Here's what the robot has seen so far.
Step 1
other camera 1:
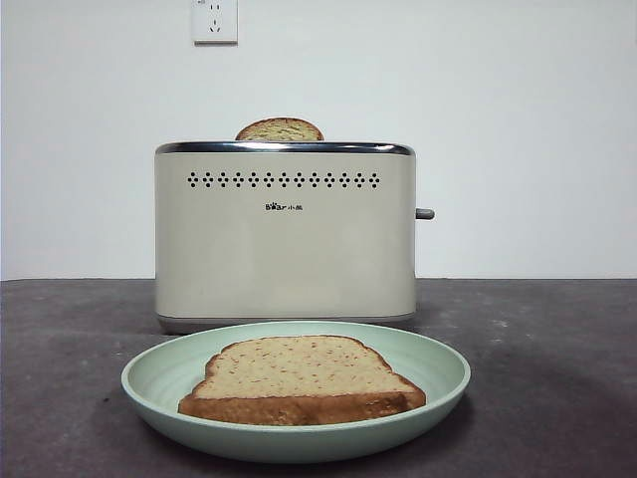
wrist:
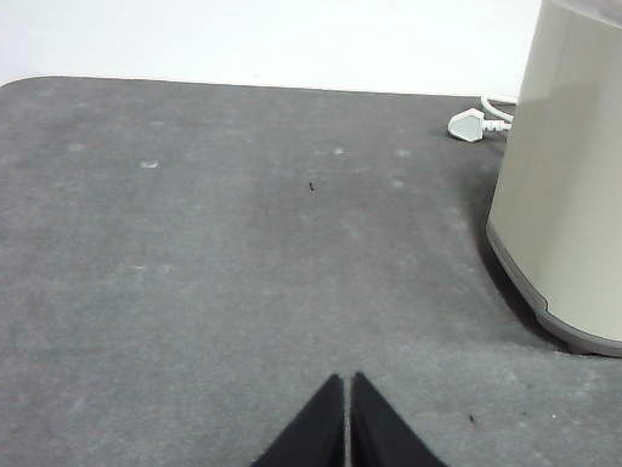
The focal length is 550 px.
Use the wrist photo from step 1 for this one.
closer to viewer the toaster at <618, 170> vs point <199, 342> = toaster at <618, 170>
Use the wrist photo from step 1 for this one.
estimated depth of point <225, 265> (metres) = 0.37
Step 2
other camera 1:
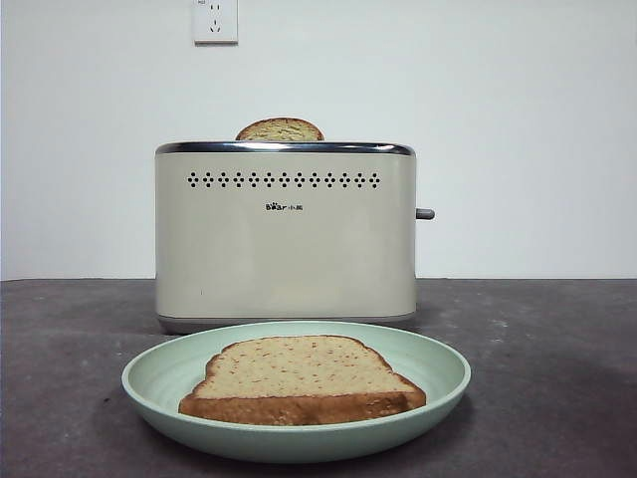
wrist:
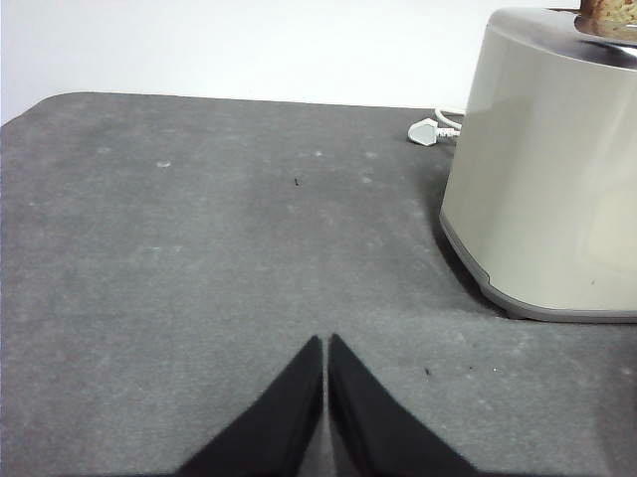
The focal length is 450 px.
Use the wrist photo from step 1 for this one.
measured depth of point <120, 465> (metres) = 0.24
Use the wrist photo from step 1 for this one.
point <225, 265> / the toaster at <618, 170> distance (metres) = 0.24
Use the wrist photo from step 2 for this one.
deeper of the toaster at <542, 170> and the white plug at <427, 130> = white plug
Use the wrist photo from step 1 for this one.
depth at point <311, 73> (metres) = 0.72
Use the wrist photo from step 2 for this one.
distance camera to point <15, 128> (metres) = 0.54
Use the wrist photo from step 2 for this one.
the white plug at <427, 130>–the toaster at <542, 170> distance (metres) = 0.35
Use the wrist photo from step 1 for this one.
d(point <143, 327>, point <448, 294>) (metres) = 0.19
